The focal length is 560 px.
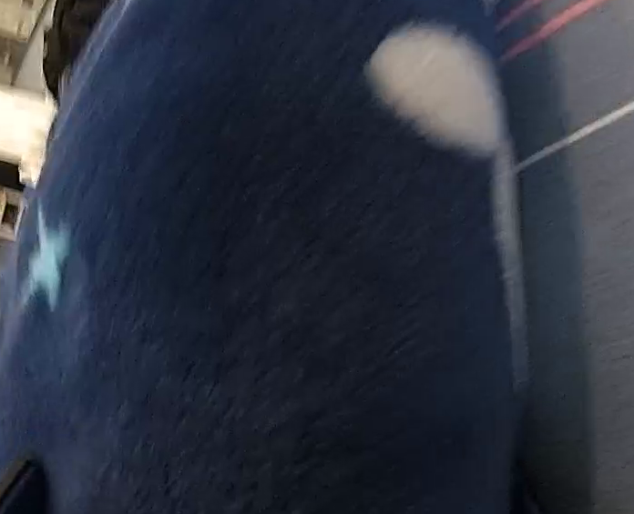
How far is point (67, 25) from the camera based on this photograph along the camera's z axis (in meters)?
1.10

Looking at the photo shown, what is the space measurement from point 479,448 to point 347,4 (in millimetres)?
82

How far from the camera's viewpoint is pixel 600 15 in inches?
4.65

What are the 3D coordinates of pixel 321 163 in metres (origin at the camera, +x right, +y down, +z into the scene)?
(0.001, -0.015, 0.090)

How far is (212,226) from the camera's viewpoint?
0.09 metres

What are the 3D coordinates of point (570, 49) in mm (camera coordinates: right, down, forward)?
(64, -53, 125)

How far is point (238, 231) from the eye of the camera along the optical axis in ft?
0.28

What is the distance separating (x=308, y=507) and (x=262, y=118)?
6.2 centimetres

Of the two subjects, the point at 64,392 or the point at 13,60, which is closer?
the point at 64,392

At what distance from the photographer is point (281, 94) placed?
92 millimetres

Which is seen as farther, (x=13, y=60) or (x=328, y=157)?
(x=13, y=60)

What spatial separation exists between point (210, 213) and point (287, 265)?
0.01 m

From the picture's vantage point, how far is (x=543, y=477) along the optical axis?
101 millimetres

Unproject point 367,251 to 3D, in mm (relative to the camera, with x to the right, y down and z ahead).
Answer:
(8, -1, 87)

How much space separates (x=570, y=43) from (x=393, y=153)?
72 millimetres

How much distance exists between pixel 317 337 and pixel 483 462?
35 mm

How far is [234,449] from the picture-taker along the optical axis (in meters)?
0.08

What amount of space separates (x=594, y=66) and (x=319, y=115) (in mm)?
74

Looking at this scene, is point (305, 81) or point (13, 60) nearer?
point (305, 81)

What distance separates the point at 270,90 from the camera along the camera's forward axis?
9.2 centimetres

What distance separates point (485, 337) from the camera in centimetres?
9.0
